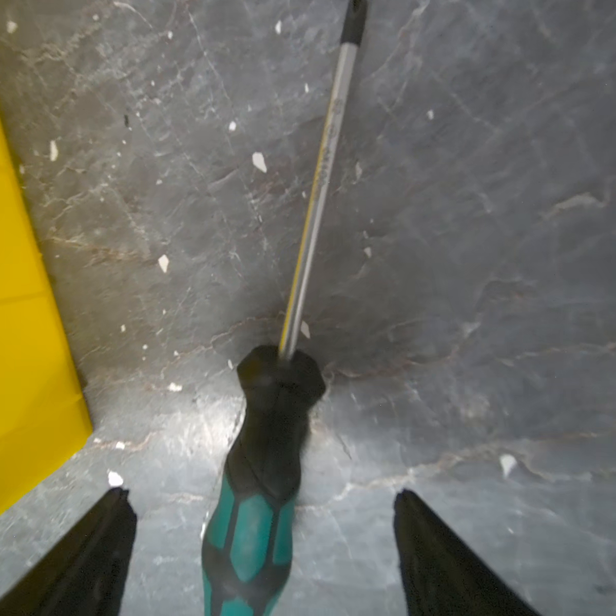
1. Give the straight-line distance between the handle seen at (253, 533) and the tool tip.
1.0 inches
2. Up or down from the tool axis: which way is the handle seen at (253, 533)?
down
